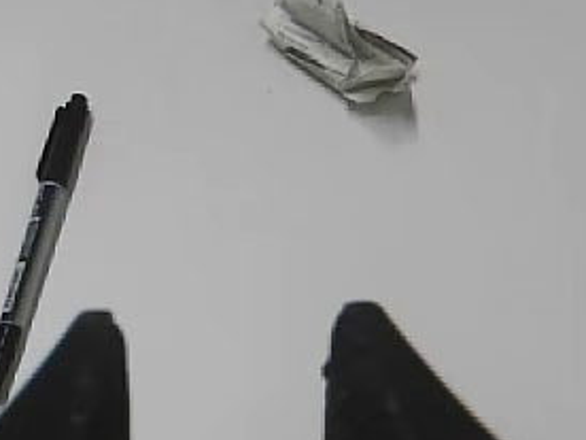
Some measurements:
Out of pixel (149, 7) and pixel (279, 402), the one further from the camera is pixel (149, 7).
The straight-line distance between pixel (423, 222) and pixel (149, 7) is 15.6 centimeters.
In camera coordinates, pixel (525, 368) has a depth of 36.3 centimeters.
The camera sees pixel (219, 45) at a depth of 44.1 centimeters.
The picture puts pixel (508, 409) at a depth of 35.4 centimeters.
